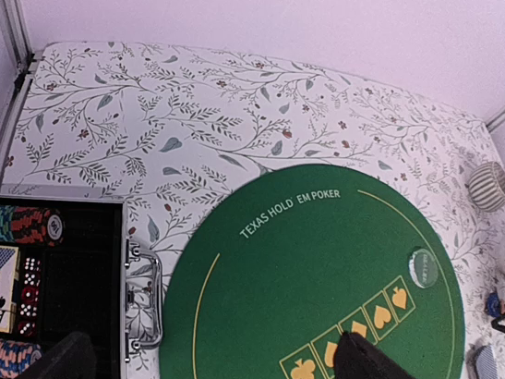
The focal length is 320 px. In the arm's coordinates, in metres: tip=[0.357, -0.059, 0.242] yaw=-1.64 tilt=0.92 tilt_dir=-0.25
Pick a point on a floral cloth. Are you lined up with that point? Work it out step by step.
Floral cloth: at (163, 128)
Where the gripper would land if lowered vertically: (164, 341)
Offset right in the image ≈ -0.015 m
Offset up in the image ≈ 0.266 m
Image right, in the arm's axes = (cos(yaw), sin(yaw)) = (cos(-1.64), sin(-1.64)) = (-0.069, -0.998)
Image up, in the arm's axes = (-sin(yaw), cos(yaw)) = (0.998, -0.069)
Move = offset right · image right + offset up · image up = -0.015 · (-0.069, -0.998) + 0.266 · (0.998, -0.069) = (0.267, -0.003) m
Goal = tip + move = (0.357, -0.059) + (0.267, -0.003) = (0.624, -0.062) m
Distance to move = √(0.267² + (-0.003)²) = 0.267 m
Lined up (within 0.02 m)? 0.267 ≥ 0.02, so no
